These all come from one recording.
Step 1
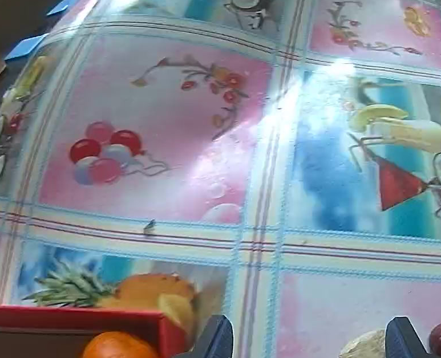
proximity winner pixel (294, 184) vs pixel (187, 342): pixel (187, 342)
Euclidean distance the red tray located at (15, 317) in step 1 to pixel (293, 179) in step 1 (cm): 15.8
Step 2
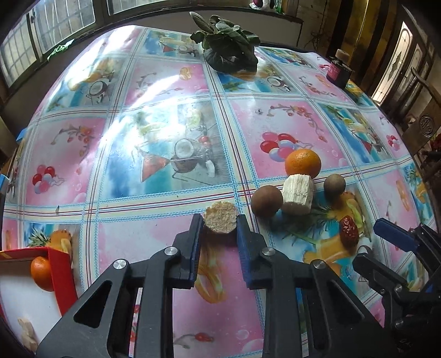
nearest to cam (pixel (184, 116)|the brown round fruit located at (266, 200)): brown round fruit located at (266, 200)
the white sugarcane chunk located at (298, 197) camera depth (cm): 11.7
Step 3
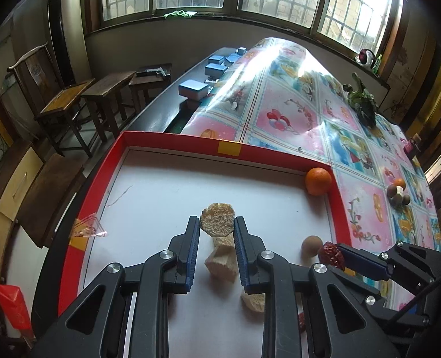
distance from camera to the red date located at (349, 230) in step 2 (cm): 11.4
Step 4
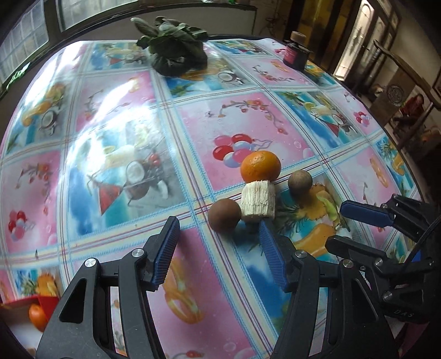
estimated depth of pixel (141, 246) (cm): 11.7
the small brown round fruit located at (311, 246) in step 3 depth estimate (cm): 14.0
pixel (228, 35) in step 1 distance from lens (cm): 23.7
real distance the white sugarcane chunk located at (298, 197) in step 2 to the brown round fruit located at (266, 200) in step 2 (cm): 2.6
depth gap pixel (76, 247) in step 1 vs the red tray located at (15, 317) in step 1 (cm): 4.3
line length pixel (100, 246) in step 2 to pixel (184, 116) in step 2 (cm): 16.7
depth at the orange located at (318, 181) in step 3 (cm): 17.9
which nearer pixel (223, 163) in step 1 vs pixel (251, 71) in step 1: pixel (223, 163) in step 1
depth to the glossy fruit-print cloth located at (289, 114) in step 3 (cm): 27.8
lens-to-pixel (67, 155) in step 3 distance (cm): 104.9
